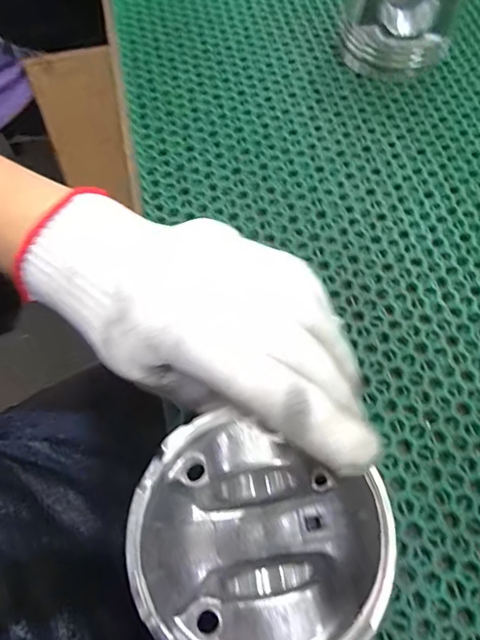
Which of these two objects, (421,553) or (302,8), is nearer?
(421,553)

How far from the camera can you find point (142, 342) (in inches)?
7.59

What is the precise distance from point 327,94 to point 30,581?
0.43 meters

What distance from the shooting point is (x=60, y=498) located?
42.9 cm

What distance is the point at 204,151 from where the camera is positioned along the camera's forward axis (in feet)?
1.18

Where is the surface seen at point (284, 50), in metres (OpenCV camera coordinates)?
(0.041, -0.243, 0.406)

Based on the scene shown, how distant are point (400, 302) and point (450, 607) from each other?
168 millimetres

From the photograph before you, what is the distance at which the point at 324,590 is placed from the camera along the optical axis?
17.4 centimetres

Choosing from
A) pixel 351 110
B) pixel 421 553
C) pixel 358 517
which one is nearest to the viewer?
pixel 358 517

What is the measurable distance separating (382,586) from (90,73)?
2.370ft

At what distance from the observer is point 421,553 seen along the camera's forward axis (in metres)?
0.24

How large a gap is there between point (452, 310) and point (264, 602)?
210mm

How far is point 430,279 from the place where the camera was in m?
0.31

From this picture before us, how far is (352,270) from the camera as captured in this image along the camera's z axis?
1.023 feet

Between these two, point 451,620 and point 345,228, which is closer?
point 451,620

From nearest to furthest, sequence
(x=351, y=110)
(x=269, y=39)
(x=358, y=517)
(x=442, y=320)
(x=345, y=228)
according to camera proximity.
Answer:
1. (x=358, y=517)
2. (x=442, y=320)
3. (x=345, y=228)
4. (x=351, y=110)
5. (x=269, y=39)

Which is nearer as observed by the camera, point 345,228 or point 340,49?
point 345,228

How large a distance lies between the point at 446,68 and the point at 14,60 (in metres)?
0.58

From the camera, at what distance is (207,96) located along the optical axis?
38.6cm

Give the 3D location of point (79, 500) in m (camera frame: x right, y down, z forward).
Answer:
(-0.142, 0.160, 0.434)

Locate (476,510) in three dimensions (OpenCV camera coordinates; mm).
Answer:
(128, 102, 249)

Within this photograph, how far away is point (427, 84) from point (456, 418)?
28.4cm

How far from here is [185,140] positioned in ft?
1.20
